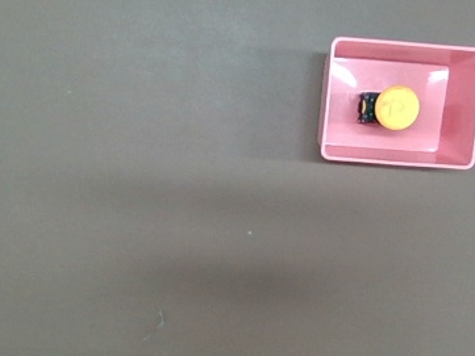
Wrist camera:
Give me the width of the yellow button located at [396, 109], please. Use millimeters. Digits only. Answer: 39
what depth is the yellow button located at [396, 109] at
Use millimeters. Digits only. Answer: 449
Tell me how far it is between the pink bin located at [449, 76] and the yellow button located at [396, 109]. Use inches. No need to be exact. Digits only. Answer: 4
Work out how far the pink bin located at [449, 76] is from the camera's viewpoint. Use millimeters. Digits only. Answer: 518
